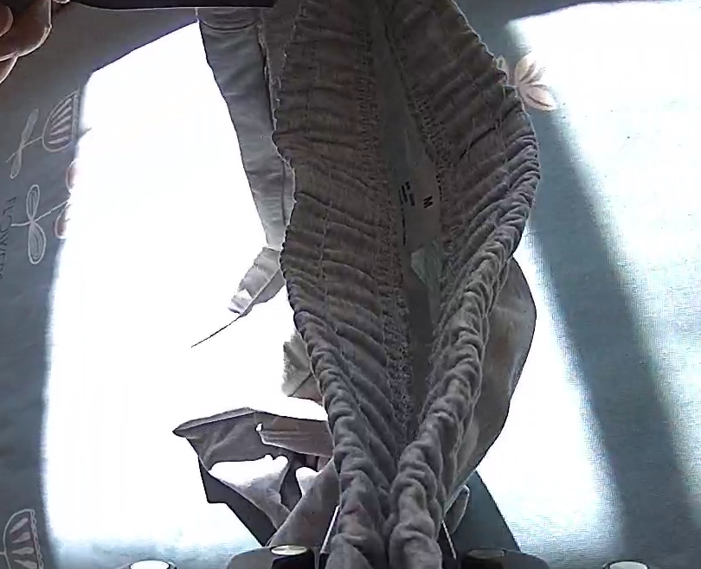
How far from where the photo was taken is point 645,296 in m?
0.439

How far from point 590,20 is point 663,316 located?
11.65 inches

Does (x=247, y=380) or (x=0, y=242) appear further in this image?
(x=0, y=242)

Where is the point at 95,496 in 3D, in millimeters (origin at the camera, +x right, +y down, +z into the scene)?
(-270, 213, 607)

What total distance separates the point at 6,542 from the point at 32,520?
0.207 ft

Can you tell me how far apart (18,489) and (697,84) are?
0.827 m

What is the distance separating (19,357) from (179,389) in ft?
0.936

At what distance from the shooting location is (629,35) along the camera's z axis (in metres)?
0.516

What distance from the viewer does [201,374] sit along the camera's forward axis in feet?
1.948

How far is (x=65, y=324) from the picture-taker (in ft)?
2.315

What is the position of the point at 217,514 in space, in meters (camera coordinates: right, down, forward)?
(-0.121, 0.202, 0.537)

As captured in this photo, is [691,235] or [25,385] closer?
[691,235]

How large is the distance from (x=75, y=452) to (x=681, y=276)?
0.613 m

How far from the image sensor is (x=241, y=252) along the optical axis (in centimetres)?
61.8

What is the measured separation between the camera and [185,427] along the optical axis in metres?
0.570

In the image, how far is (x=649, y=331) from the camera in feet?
1.406

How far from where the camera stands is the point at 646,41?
1.664 feet

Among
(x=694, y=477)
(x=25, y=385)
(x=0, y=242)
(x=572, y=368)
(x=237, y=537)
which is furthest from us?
(x=0, y=242)

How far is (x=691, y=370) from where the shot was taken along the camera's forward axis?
0.406 metres

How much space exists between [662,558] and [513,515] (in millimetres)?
113

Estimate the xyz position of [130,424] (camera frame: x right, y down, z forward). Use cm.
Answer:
(-22.5, 13.6, 61.5)

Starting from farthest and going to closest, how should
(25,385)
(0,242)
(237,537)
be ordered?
(0,242), (25,385), (237,537)
